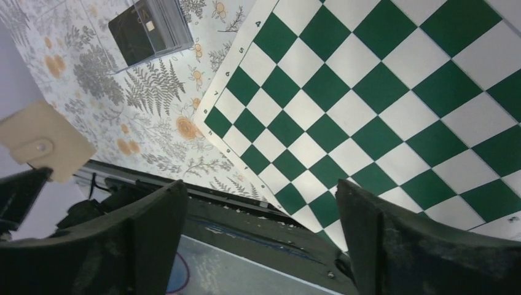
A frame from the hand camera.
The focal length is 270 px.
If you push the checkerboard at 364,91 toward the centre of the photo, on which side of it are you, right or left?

Right

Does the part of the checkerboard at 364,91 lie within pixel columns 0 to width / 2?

No

